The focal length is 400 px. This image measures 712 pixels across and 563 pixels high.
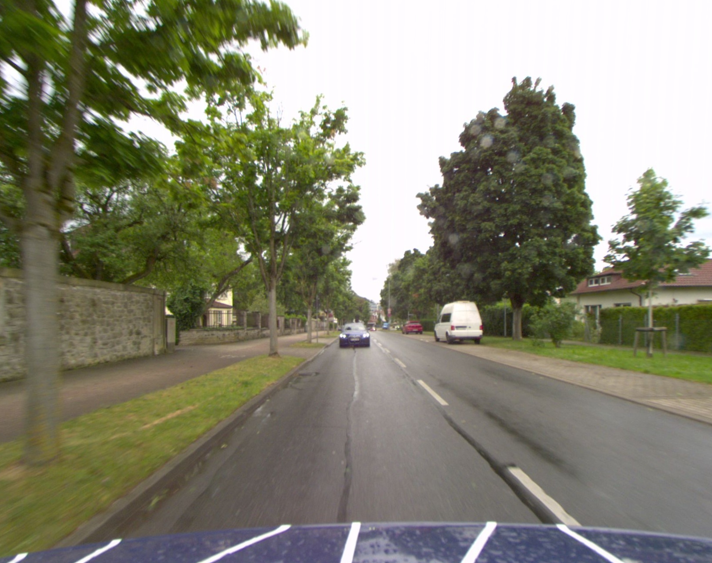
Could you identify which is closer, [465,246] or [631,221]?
[631,221]

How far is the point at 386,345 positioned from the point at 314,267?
642 cm

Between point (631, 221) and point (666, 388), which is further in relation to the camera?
point (631, 221)

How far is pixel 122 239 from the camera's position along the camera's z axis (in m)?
14.9

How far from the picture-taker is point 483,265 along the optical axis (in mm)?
25394

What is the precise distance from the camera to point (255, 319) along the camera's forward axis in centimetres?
2989

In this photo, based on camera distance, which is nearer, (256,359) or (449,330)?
(256,359)

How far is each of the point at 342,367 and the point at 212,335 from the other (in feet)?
40.8

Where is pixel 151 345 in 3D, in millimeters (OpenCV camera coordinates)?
(-7296, 2292, 14092)

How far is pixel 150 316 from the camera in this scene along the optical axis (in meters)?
14.2

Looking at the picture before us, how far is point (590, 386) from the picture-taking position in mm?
8634

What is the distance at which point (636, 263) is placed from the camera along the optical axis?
1319 cm

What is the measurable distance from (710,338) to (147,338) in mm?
21057

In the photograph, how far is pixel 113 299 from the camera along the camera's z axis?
12.0 metres

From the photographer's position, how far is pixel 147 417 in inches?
240

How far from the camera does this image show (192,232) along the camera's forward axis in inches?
602

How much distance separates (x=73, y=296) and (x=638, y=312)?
22982 millimetres

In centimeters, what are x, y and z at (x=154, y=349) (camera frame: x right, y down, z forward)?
(-725, 245, 1422)

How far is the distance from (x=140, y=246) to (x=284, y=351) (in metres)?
7.89

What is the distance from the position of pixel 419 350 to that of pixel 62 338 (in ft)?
47.4

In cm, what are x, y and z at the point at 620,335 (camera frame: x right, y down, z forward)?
(1382, 290, 2070)

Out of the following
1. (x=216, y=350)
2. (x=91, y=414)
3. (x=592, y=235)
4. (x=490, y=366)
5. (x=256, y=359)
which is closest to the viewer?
(x=91, y=414)

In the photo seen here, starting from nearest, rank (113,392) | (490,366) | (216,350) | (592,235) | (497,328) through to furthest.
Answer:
1. (113,392)
2. (490,366)
3. (216,350)
4. (592,235)
5. (497,328)
